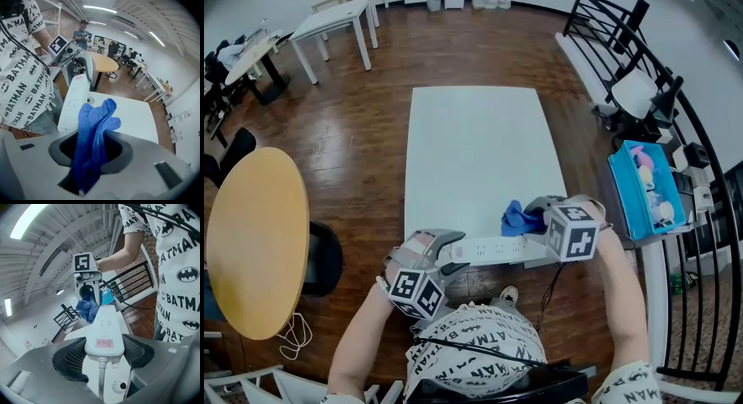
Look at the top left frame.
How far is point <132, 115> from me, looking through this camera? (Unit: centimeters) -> I'd say 47.3 cm.
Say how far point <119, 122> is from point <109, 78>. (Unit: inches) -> It comes to 88.3 in.
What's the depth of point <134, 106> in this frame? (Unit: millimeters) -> 542 mm from the camera.
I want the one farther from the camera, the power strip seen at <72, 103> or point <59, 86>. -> Point <59, 86>, I'd say.
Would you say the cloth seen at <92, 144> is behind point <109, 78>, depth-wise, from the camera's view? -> No.
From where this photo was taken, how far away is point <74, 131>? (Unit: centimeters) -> About 7.7 cm.
